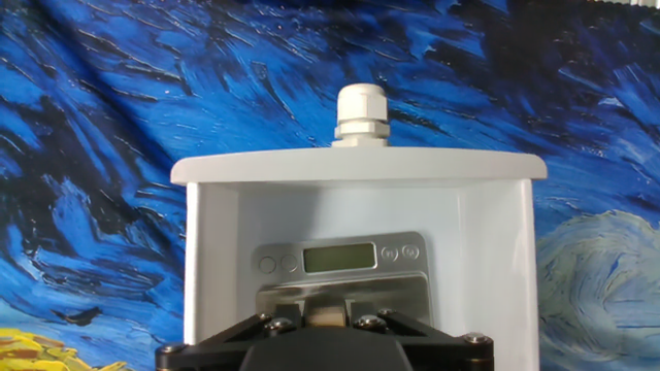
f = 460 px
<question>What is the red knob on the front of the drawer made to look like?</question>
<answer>The knob is white, not red.</answer>
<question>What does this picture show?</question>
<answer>A robot gripper reaches over an open white drawer that has a silver digital scale inside, set on a cloth with a swirling painted design.</answer>
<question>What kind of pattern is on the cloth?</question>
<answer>Swirling, painterly brushstrokes</answer>
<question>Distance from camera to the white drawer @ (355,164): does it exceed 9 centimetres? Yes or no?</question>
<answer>Yes</answer>
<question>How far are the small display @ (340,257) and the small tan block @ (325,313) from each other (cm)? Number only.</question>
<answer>3.4</answer>
